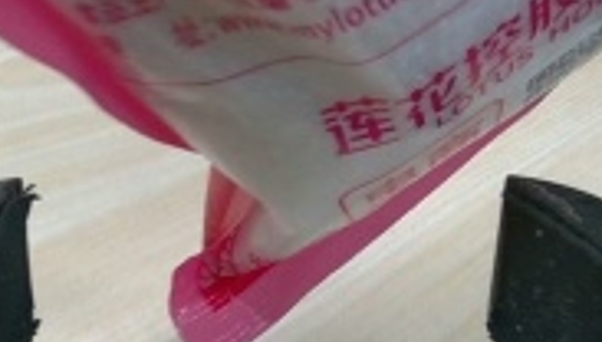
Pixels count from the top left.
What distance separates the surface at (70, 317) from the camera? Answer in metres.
0.152 m
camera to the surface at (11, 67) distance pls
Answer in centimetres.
21.0 cm
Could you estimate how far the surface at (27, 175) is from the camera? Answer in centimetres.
17.9 cm
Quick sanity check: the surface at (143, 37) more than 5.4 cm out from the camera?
yes
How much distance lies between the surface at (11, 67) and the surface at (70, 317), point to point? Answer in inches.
3.7 in
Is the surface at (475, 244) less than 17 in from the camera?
yes
